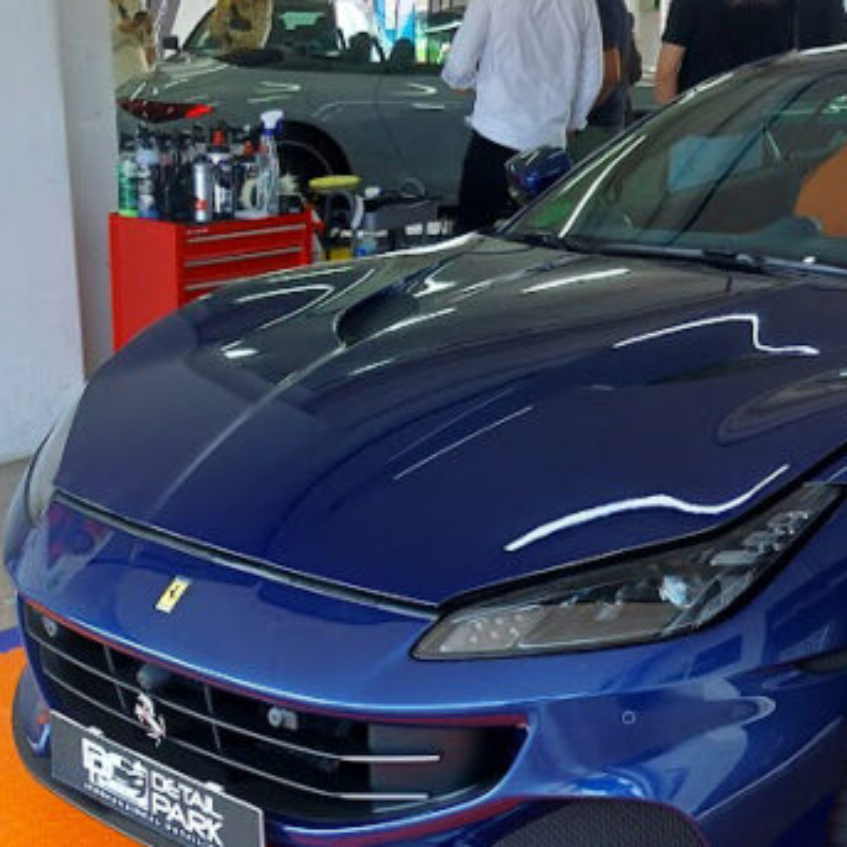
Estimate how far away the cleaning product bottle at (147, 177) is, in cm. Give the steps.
Endpoints: (149, 135), (143, 218)
Physical size ~ 25.4 cm
Size in the image = sqrt((149 - 143)**2 + (218 - 135)**2) = 83 px
Focal length ~ 1730 px
Depth = focal length * physical size / size in the image = 1730 * 25.4 / 83 = 529.4 cm
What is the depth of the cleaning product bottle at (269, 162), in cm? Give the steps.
Endpoints: (269, 110), (269, 215)
Physical size ~ 32.4 cm
Size in the image = 215 - 110 = 105 px
Depth = focal length * physical size / size in the image = 1730 * 32.4 / 105 = 533.8 cm
